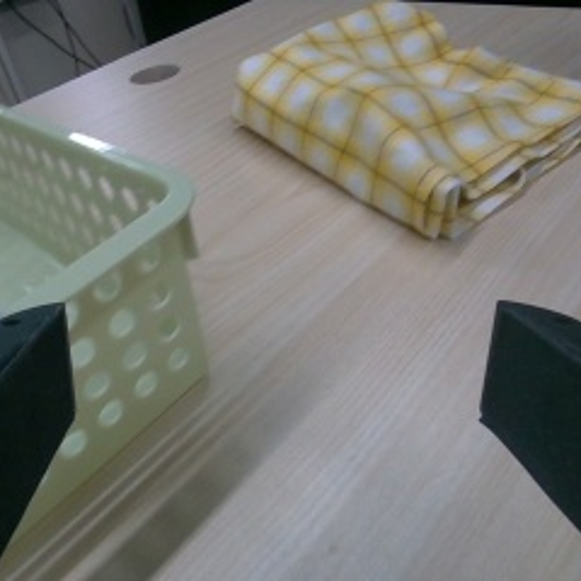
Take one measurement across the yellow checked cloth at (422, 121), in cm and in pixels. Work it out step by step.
Real size ≈ 17.7 cm
Endpoints: (264, 53), (540, 172)
Size in the image = √((540 - 264)² + (172 - 53)²) = 301 px
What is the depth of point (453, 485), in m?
0.16
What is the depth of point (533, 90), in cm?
30.8
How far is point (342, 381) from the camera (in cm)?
19.6
